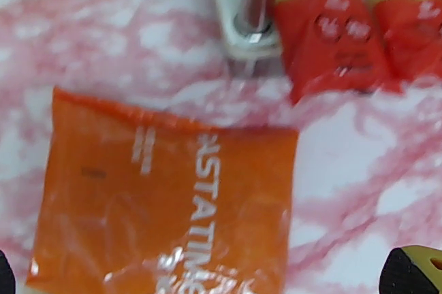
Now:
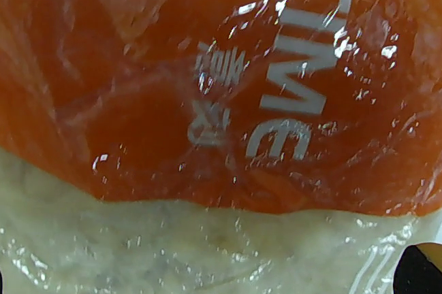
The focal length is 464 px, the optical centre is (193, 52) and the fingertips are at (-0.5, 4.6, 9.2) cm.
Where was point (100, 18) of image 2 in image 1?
[122, 244]
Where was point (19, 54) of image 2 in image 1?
[87, 257]
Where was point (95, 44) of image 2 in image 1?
[121, 253]
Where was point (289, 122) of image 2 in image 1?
[194, 283]
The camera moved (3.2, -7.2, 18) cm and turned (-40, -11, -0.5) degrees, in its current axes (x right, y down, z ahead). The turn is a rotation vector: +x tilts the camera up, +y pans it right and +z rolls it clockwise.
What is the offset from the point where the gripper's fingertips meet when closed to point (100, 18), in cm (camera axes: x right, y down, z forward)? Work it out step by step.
Match in image 1: (122, 244)
Lens distortion: too large to triangulate
Depth ≈ 10.1 cm
Right of the camera = (x - centre x) · depth / focal length = (100 - 193) · 10.1 / 464 = -2.0 cm
Down from the camera = (y - centre y) · depth / focal length = (18 - 52) · 10.1 / 464 = -0.7 cm
From the fingertips = (right, down, depth) - fingertips = (-2.0, -0.7, 10.1) - (-0.5, 4.6, 9.2) = (-1.5, -5.3, 0.9) cm
Between the fingers? no
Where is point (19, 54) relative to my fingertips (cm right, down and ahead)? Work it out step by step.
Match in image 1: (87, 257)
Lens distortion: too large to triangulate
Depth ≈ 10.9 cm
Right of the camera ≈ -4.3 cm
Down from the camera ≈ 0.0 cm
From the fingertips = (right, down, depth) - fingertips = (-4.3, 0.0, 10.9) - (-0.5, 4.6, 9.2) = (-3.8, -4.6, 1.7) cm
Between the fingers? no
